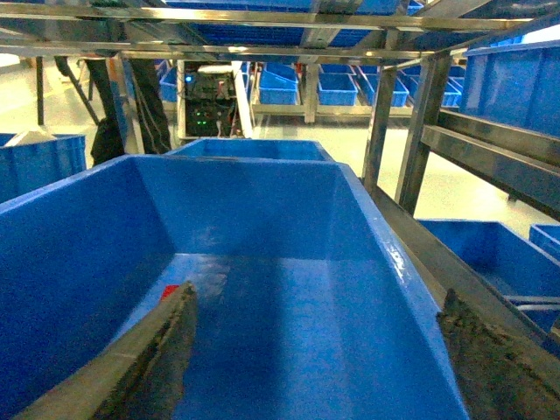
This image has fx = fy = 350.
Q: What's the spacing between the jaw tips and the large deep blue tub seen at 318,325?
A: 356 mm.
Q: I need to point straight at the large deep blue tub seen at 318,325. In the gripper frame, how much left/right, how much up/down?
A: Right: 26 mm, then down: 268 mm.
